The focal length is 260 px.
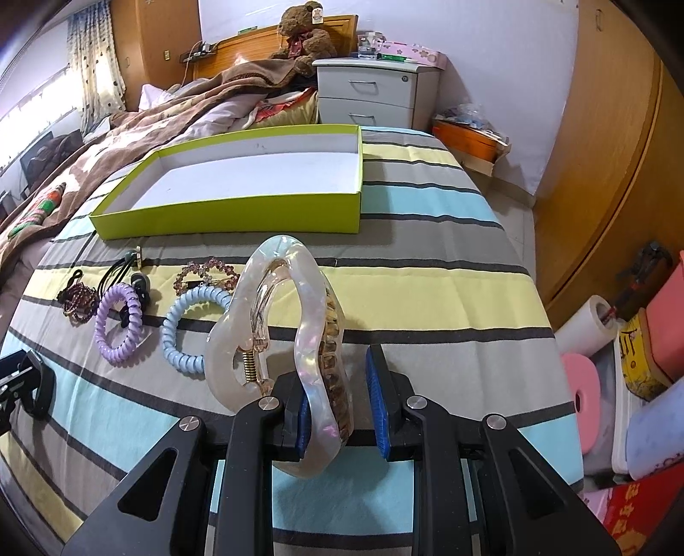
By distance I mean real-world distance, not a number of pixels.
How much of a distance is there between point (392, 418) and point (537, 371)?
4.28 inches

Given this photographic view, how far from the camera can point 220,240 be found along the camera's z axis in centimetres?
18.1

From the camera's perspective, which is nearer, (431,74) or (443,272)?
(443,272)

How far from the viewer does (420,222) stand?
0.191 m

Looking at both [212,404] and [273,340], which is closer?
[212,404]

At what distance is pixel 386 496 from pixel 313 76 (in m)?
1.217

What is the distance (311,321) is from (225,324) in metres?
0.035

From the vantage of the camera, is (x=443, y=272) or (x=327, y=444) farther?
(x=443, y=272)

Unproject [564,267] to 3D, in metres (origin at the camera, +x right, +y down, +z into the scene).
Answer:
(0.614, -0.053, 0.523)

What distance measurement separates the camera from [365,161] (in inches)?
10.04

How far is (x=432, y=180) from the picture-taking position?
0.233 meters

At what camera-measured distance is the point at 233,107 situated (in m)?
0.661

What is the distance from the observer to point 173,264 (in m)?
0.168

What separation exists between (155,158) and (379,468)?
1.320 feet

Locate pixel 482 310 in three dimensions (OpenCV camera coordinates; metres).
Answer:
(0.085, 0.014, 0.141)

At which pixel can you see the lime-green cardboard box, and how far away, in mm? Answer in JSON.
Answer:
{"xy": [240, 214], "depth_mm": 170}

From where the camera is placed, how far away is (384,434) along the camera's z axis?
0.066 metres

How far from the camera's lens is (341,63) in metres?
0.683
